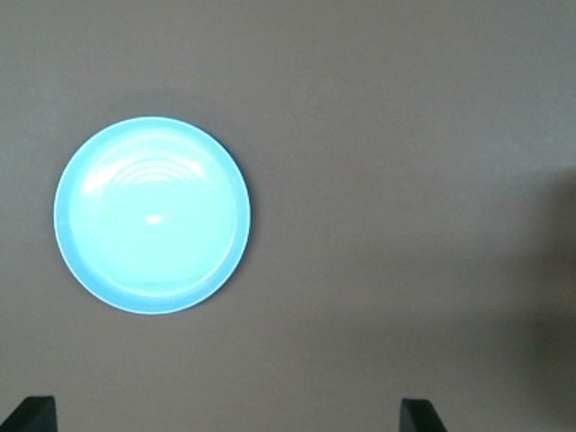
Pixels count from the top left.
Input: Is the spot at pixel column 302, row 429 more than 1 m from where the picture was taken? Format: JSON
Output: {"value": false}
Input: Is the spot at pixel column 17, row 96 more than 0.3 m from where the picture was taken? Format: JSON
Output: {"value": true}
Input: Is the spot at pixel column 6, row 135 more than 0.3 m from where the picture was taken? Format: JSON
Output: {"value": true}
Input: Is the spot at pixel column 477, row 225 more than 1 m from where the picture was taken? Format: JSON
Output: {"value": false}
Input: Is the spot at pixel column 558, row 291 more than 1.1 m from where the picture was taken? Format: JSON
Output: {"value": false}
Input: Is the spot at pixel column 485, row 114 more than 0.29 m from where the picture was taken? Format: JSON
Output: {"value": true}
